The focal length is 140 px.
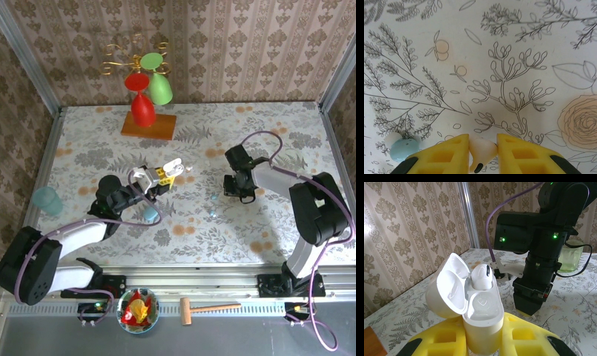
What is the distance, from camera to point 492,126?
0.331ft

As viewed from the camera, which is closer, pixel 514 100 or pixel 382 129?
pixel 514 100

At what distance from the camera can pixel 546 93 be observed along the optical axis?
3.54 inches

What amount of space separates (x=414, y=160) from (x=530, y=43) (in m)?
0.085

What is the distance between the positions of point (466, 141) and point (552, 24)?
0.083 metres

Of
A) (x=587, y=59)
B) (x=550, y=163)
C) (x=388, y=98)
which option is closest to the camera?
(x=550, y=163)

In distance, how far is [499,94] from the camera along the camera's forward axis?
95 millimetres

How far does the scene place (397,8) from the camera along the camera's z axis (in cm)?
9.2

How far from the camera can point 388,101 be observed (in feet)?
0.360

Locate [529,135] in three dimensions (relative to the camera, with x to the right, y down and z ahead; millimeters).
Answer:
(33, 34, 98)

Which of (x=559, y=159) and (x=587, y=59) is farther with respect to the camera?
(x=587, y=59)

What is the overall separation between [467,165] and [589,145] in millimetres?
81

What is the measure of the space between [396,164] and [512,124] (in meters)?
0.109

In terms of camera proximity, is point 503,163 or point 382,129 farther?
point 382,129

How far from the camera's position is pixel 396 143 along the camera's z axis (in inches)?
4.14

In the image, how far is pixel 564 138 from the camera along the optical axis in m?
0.095

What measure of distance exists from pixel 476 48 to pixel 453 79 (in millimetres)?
26

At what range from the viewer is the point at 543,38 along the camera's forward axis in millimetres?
83

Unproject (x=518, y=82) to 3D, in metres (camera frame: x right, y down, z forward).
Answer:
(0.024, -0.003, 0.091)

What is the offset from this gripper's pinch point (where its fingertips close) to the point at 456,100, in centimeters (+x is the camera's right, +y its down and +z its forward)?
(-1.9, -2.6, 0.7)

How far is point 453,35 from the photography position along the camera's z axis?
90 mm

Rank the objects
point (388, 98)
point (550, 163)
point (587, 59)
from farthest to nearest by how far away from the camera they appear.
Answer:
point (388, 98) > point (587, 59) > point (550, 163)

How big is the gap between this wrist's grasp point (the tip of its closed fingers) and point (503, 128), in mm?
17

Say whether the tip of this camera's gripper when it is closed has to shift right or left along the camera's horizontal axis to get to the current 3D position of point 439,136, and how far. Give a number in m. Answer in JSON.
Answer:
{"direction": "left", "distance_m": 0.034}

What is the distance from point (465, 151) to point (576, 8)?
0.096 m

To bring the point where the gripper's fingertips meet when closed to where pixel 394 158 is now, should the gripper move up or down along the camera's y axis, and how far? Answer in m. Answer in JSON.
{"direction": "down", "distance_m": 0.018}

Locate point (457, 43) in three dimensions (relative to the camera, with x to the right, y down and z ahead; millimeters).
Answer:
(-15, -28, 91)
